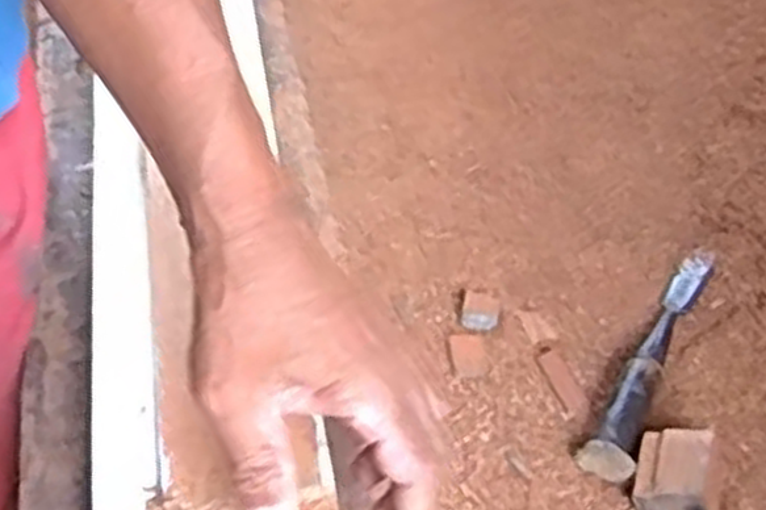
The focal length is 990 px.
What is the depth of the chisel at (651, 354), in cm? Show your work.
Endpoints: (714, 255), (593, 477)
Physical span ≈ 20.7 cm
Span in pixels = √((714 − 593)² + (477 − 255)²) = 253 px
Distance from the camera = focal length × physical span / span in pixels = 990 × 20.7 / 253 = 81.0 cm
